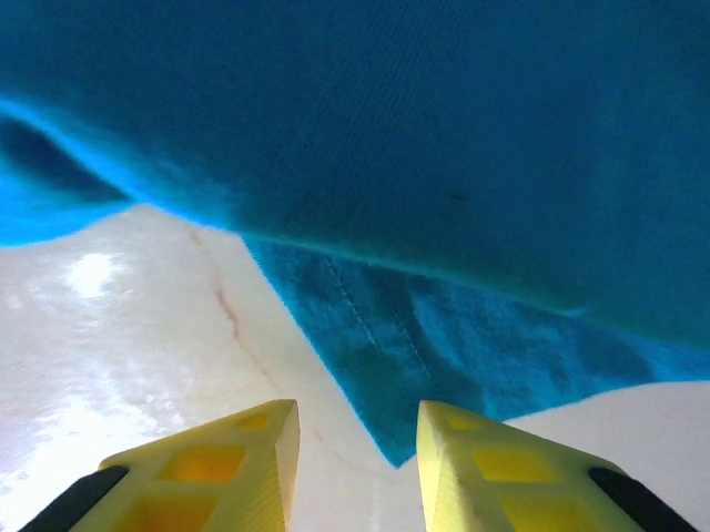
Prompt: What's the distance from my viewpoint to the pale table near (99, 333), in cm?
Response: 10.3 centimeters

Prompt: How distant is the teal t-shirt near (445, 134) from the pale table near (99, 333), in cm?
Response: 9.0 centimeters

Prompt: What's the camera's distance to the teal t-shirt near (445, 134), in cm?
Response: 6.9 centimeters

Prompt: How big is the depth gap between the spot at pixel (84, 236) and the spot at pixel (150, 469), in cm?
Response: 2.5 centimeters

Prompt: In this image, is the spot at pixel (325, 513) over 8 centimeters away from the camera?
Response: Yes

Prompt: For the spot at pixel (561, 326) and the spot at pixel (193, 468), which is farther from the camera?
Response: The spot at pixel (561, 326)

